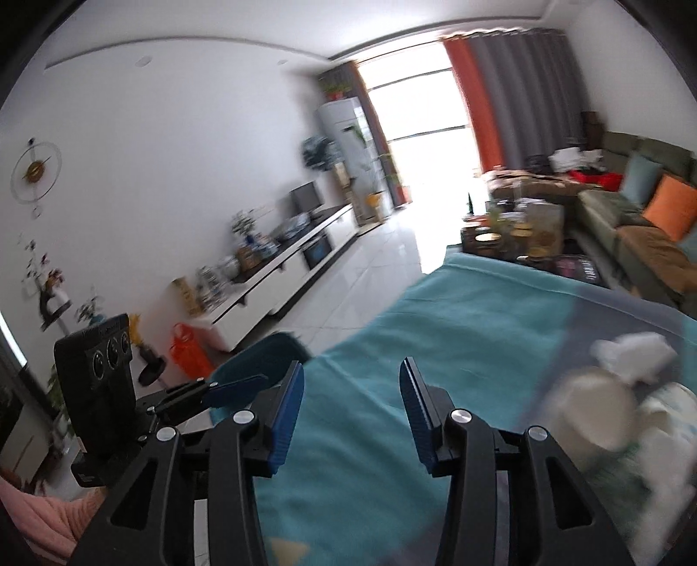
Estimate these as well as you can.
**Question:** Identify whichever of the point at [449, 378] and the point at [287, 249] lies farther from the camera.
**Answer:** The point at [287, 249]

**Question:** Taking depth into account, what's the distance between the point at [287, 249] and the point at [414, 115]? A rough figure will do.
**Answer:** 2.8 m

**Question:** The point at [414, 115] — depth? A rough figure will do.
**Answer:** 3.0 m

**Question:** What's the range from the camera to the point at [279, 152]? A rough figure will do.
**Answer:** 2.5 m

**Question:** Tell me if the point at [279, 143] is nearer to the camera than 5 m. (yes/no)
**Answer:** Yes

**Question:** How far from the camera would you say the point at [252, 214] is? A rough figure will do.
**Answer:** 2.2 m

